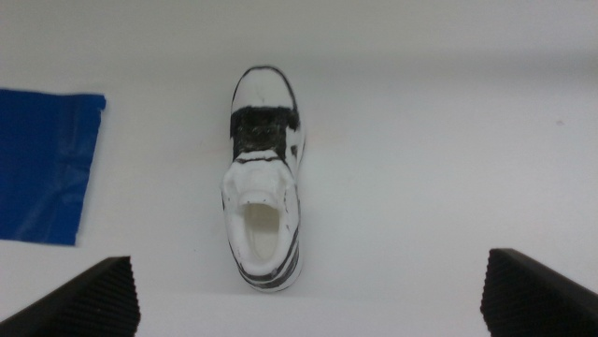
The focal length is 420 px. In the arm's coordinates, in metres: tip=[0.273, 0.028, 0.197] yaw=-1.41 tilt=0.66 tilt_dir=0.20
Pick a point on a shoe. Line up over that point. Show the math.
Shoe: pixel (264, 178)
Where the gripper would land: (317, 298)
Gap right in the picture ≈ -0.031 m
Gap up in the picture ≈ 0.069 m
Picture right, in the arm's axes = (cos(yaw), sin(yaw)) = (cos(-1.41), sin(-1.41)) = (0.160, -0.987)
Picture up, in the arm's axes = (-sin(yaw), cos(yaw)) = (0.987, 0.160)
Move = gap right × picture right + gap up × picture up = -0.031 × (0.160, -0.987) + 0.069 × (0.987, 0.160) = (0.063, 0.042) m
Target = tip + move = (0.273, 0.028) + (0.063, 0.042) = (0.336, 0.070) m
Length of the move = √(0.063² + 0.042²) = 0.076 m
Lined up already (within 0.02 m)? 0.076 ≥ 0.02, so no
